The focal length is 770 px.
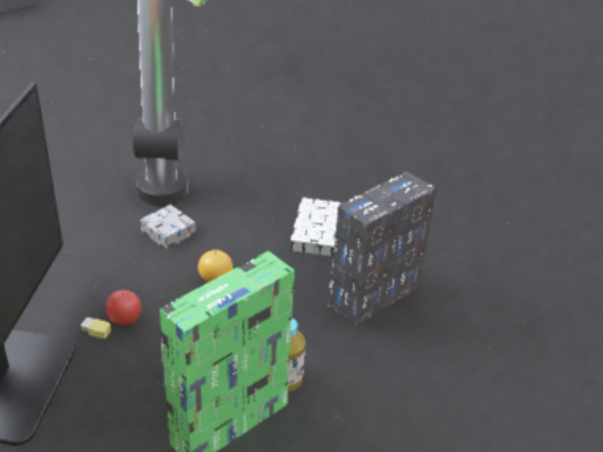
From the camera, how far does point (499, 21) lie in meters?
2.480

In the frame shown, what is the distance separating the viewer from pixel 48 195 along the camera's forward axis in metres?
1.264

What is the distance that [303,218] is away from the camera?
1.551 m

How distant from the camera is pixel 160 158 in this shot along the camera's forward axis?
5.117 feet

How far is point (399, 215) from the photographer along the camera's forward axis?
4.185 ft

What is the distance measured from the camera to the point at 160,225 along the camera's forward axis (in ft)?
4.941

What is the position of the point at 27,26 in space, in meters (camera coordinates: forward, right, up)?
(2.354, -0.878, 0.643)

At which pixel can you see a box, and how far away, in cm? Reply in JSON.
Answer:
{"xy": [227, 356], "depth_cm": 103.0}

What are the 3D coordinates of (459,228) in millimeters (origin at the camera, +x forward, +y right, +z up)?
(1600, 311, -3)

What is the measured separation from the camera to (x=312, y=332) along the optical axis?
1337 mm

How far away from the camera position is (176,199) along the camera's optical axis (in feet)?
5.278
